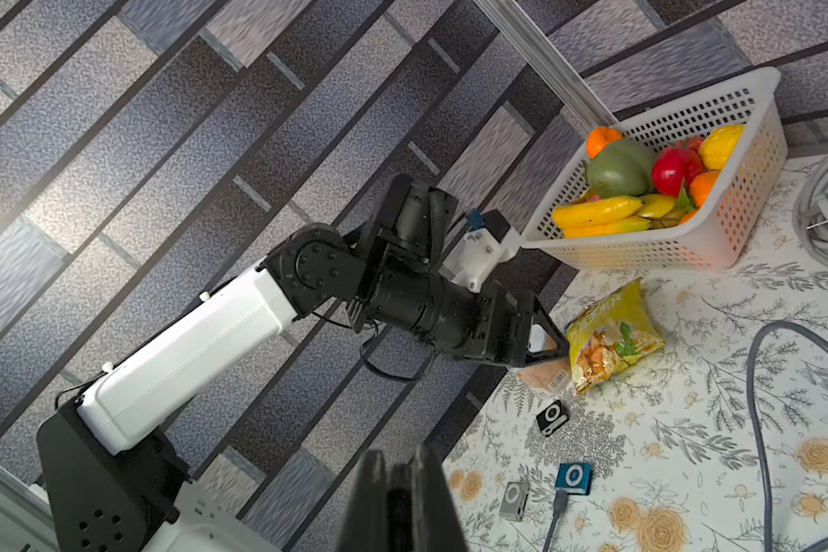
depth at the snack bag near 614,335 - 22 inches.
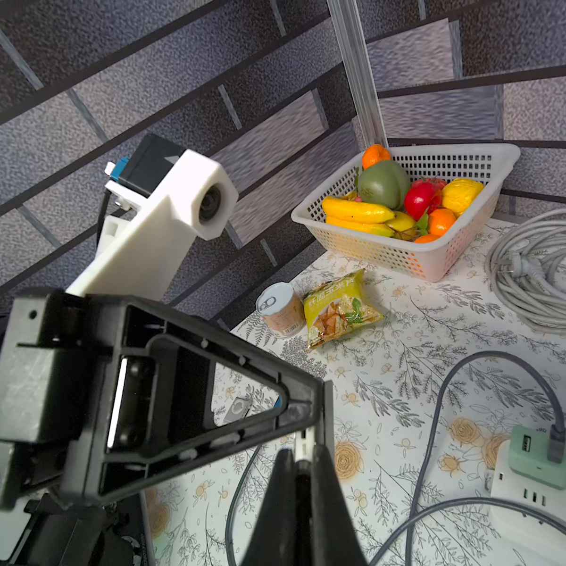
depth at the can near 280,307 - 21 inches.
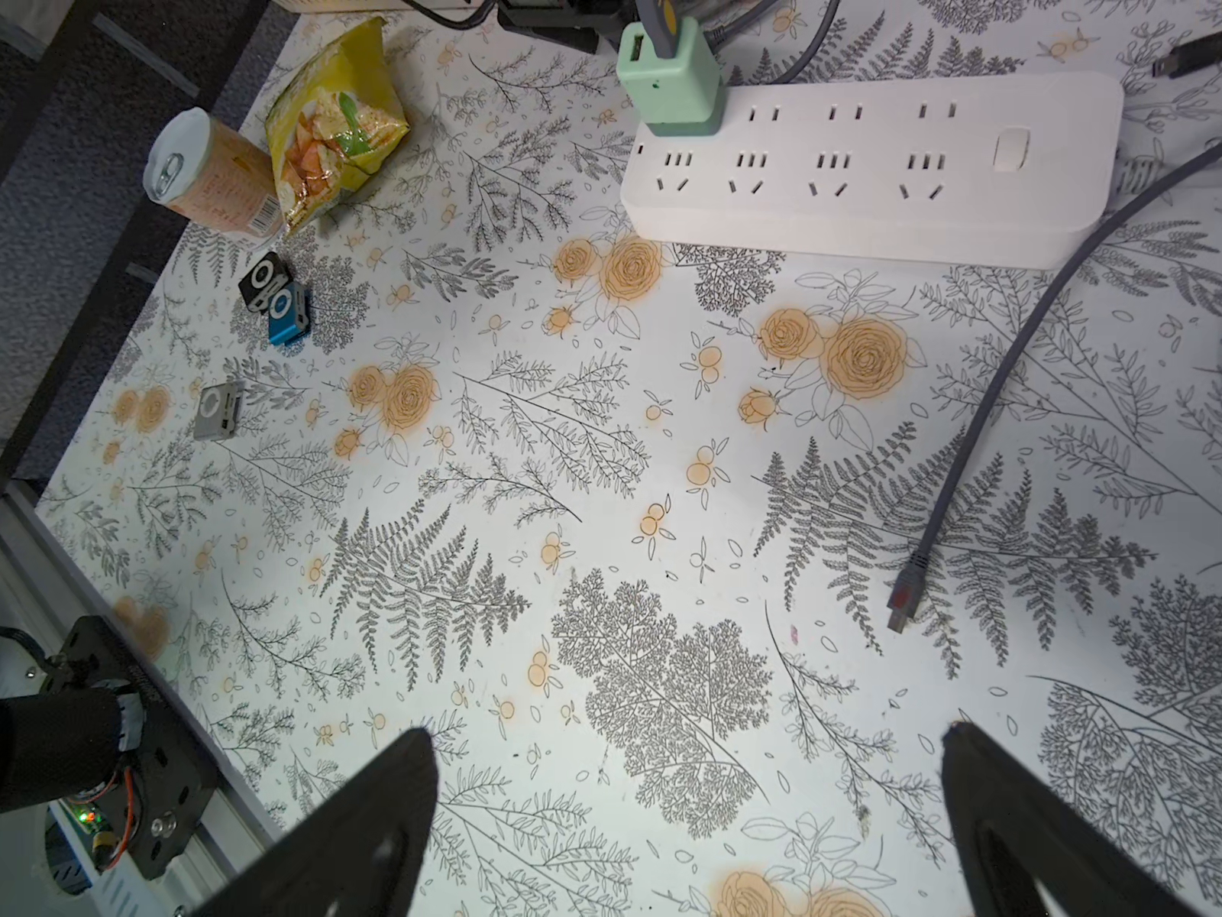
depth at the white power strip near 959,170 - 9 inches.
